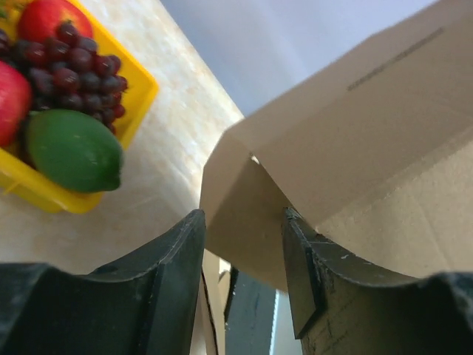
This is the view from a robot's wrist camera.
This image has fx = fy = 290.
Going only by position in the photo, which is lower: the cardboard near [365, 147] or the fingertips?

The fingertips.

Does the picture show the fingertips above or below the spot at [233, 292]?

Above.

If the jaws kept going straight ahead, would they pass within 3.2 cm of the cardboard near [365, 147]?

No.

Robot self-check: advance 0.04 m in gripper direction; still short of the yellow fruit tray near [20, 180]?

Yes.

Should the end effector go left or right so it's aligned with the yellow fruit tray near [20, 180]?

Left.

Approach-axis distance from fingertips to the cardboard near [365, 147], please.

Approximately 0.9 in.

